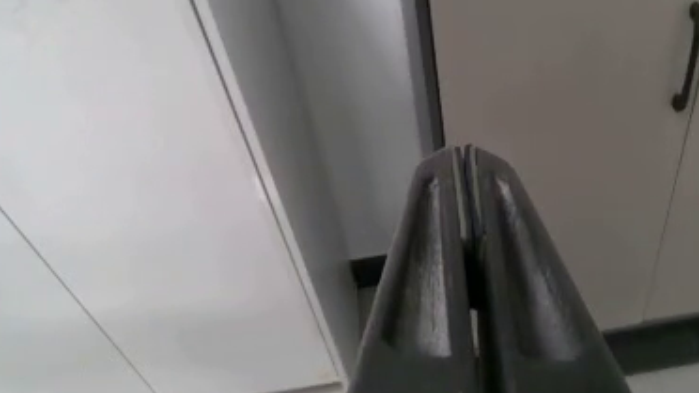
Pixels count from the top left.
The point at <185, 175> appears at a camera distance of 727 millimeters.
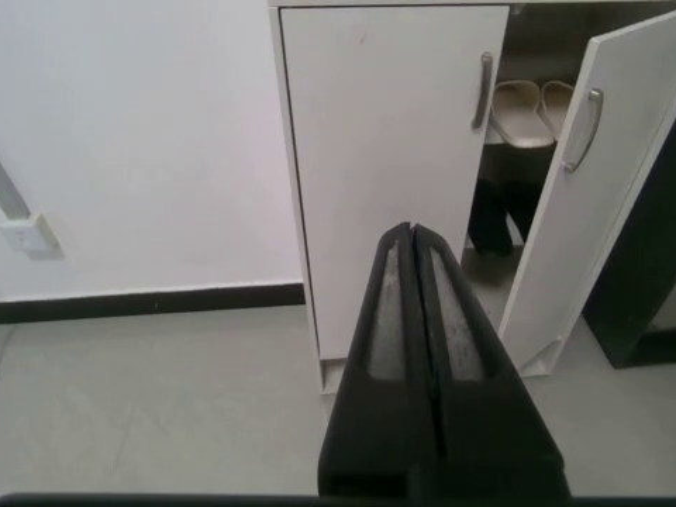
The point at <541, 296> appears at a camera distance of 786 millimeters.
